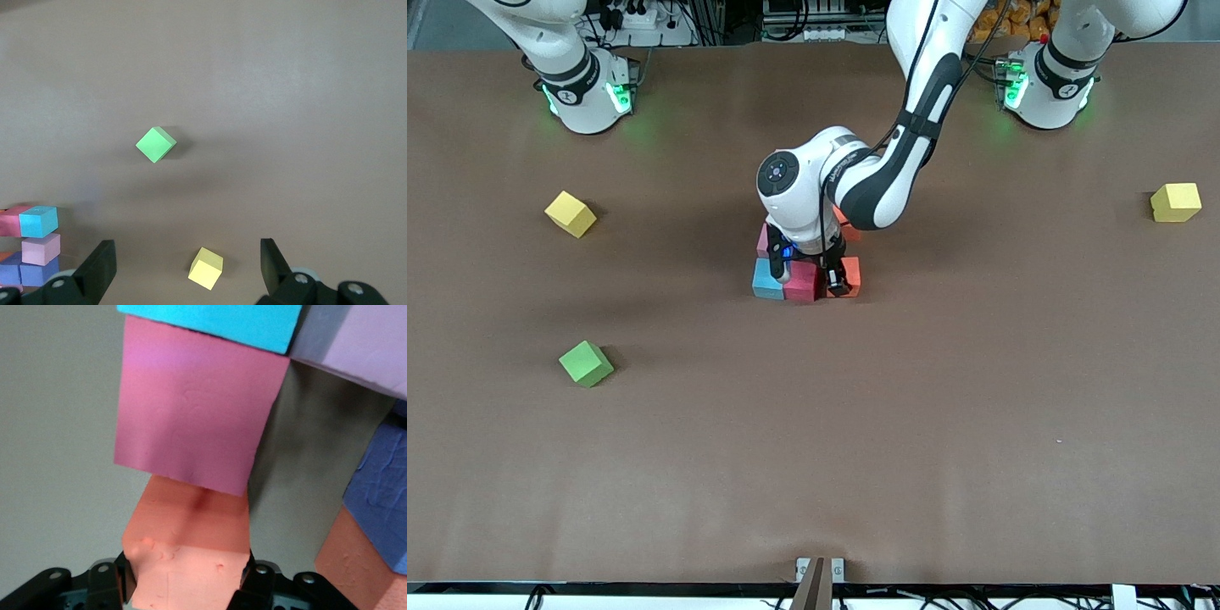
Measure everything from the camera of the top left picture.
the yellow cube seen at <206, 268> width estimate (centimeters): 7.4
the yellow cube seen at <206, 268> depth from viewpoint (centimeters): 59.1
